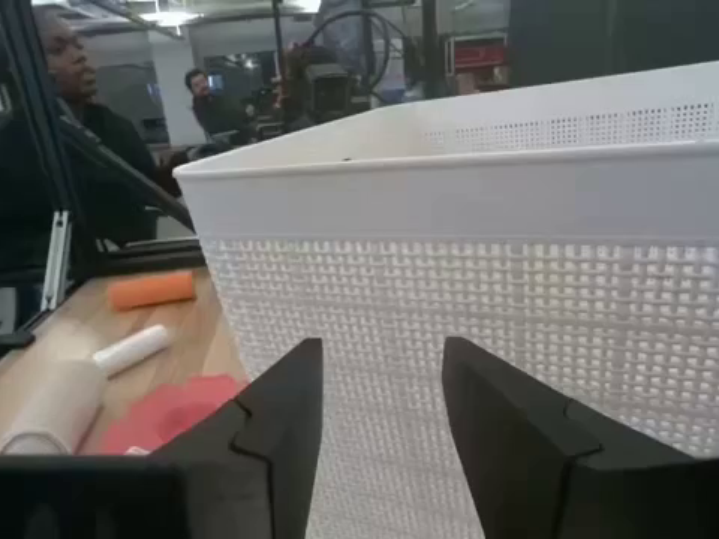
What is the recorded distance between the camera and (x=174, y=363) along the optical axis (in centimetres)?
47.4

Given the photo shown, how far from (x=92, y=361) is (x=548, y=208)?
1.425ft

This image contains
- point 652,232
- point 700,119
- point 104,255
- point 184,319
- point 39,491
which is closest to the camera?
point 39,491

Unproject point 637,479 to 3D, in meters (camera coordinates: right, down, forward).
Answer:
(0.027, 0.020, 0.048)

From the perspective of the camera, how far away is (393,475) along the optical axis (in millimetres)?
190

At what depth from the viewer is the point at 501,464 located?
0.077 metres

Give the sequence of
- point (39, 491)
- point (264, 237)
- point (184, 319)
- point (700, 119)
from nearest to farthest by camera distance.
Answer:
point (39, 491)
point (264, 237)
point (700, 119)
point (184, 319)

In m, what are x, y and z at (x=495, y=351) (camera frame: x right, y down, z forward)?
(0.042, 0.025, 0.152)

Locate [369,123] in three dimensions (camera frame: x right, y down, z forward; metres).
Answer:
(0.007, -0.115, 0.384)

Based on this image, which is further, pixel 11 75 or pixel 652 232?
pixel 11 75

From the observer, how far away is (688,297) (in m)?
0.127

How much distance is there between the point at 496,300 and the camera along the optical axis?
145mm

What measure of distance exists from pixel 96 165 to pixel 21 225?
186 mm

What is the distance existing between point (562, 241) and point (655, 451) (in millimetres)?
80

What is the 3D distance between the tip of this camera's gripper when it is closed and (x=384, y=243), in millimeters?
50

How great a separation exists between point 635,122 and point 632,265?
0.290 metres

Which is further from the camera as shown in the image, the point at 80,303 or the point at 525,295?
the point at 80,303

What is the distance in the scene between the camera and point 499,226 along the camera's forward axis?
13.6 cm

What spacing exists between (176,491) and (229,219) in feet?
0.465

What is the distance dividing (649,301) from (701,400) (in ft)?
0.109

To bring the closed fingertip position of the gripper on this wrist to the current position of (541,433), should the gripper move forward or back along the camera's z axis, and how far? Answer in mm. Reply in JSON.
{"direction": "back", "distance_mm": 45}

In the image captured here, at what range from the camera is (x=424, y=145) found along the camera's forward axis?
16.66 inches

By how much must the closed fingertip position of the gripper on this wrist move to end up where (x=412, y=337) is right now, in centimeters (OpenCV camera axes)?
(1.2, 0.3, 5.2)

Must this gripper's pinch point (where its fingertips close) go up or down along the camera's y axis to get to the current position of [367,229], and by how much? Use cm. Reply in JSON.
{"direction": "up", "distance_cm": 3.1}

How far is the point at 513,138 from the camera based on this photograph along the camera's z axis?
398 millimetres

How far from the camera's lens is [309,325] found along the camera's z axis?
0.572ft

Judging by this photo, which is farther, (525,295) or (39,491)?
(525,295)
